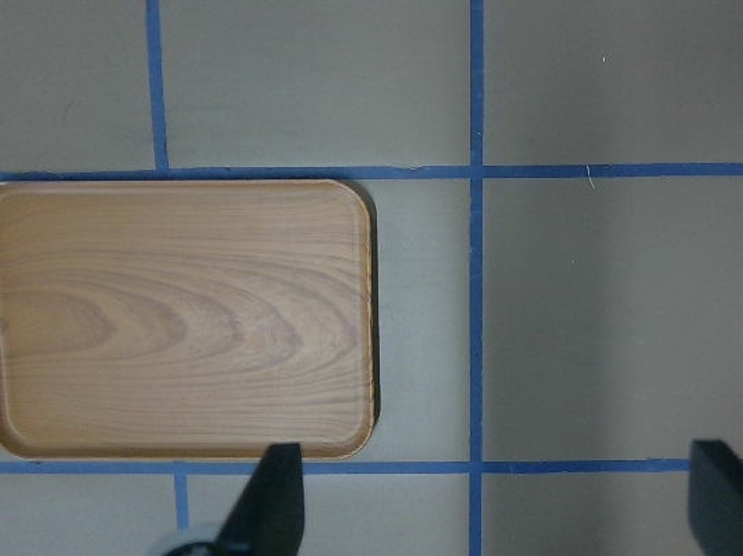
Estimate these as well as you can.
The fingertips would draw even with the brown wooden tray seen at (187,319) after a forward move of 33.7 cm.
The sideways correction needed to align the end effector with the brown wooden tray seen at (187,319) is 21.7 cm left.
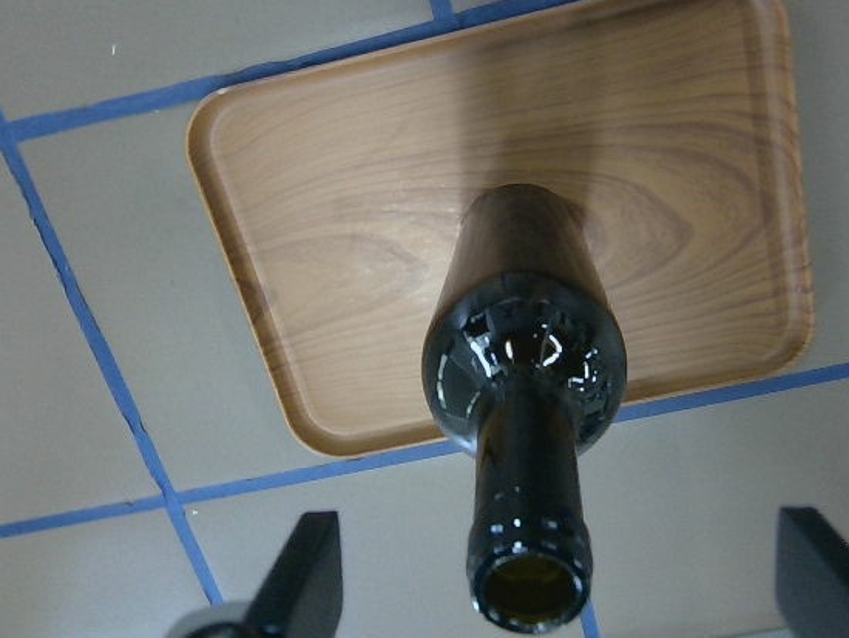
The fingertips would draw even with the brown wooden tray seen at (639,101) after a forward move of 22.2 cm.
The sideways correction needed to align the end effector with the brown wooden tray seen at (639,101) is 5.9 cm right.
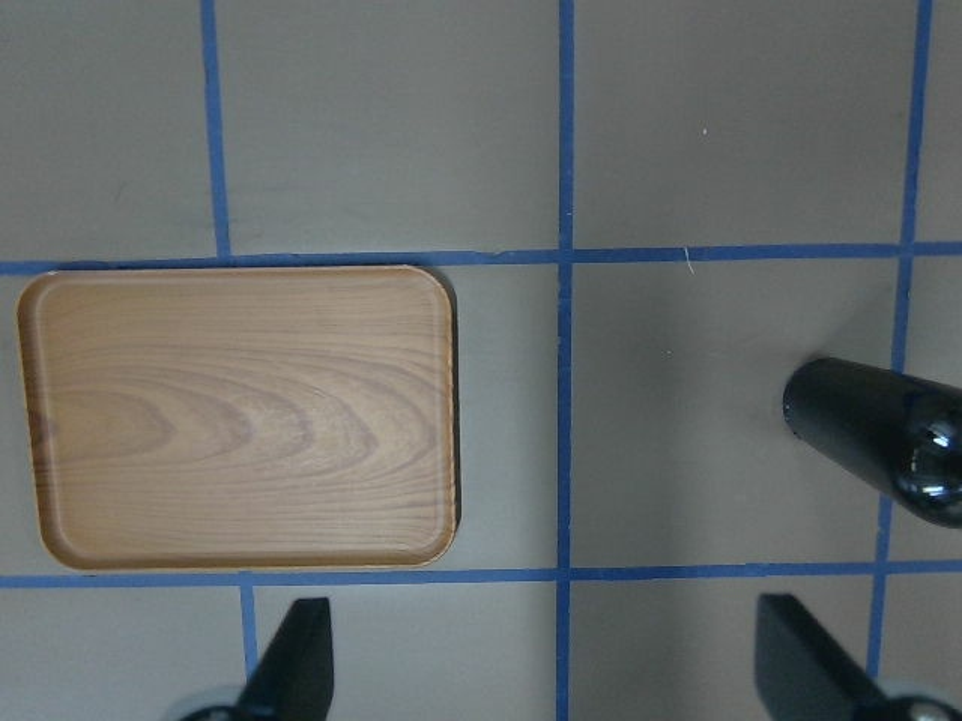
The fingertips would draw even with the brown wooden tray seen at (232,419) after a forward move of 34.8 cm.
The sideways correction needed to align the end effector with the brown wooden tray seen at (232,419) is 20.0 cm left.
